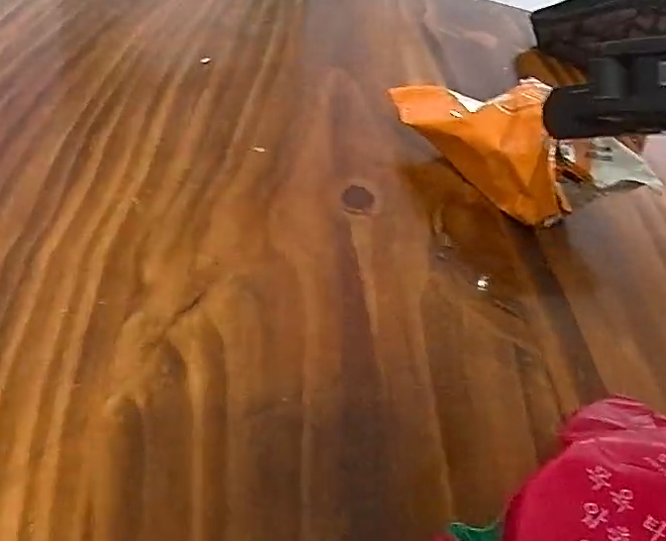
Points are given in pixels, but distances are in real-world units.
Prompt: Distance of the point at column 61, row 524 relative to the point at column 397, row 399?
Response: 10.9 cm

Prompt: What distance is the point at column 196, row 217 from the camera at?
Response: 24.5 cm

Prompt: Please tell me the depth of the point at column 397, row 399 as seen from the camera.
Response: 18.9 cm

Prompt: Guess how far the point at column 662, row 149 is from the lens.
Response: 39.5 cm

